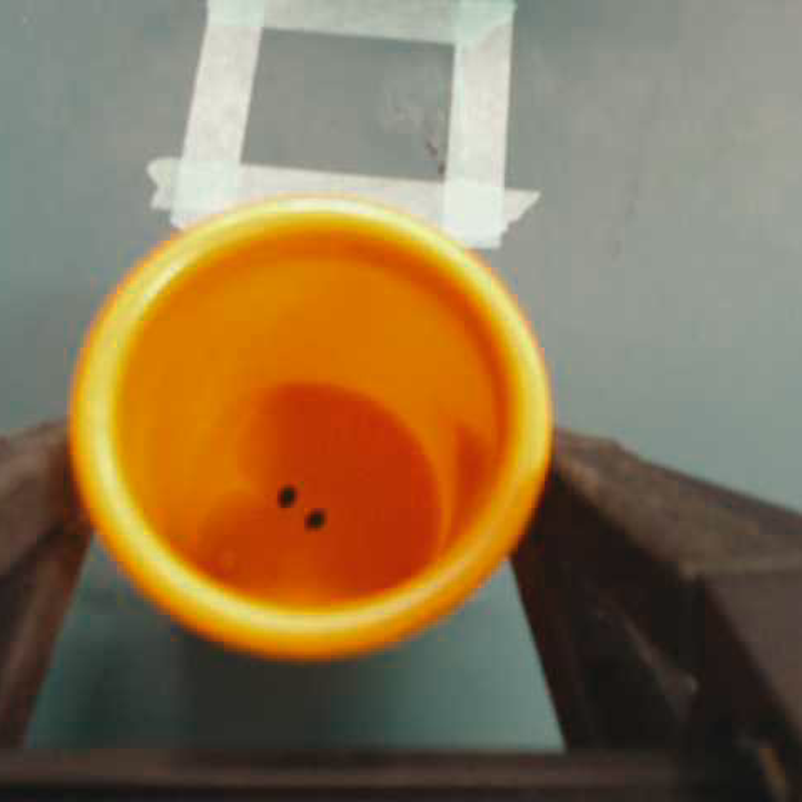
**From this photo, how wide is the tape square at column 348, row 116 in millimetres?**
38 mm

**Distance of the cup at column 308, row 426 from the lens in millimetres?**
159 mm

